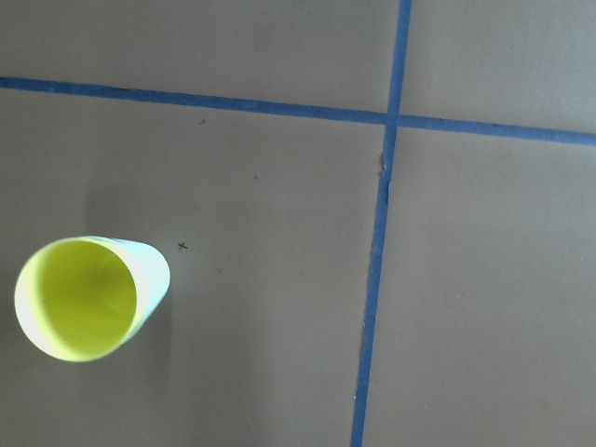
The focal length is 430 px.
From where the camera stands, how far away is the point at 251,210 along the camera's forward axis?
36.3 cm

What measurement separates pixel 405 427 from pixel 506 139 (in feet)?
0.858

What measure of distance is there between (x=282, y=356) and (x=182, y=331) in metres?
0.088

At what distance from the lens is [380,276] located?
36.7 centimetres

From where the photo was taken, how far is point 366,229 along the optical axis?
36.5 cm

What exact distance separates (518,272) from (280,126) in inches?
9.35

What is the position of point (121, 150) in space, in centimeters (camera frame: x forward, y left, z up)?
(36.0, 14.8, 6.0)

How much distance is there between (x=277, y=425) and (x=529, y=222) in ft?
0.909

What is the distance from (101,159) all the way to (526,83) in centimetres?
36.3

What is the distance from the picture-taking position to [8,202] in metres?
0.360

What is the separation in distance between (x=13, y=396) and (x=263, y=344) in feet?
0.715

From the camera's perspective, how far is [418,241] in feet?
1.201

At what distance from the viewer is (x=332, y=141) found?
14.25 inches

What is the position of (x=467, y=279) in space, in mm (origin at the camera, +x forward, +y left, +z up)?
(368, -144, -49)

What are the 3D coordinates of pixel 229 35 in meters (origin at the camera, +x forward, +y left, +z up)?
(0.358, 0.058, 0.155)

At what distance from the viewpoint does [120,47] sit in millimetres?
357

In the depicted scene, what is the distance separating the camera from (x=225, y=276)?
36.5 centimetres

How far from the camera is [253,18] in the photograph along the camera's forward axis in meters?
0.358
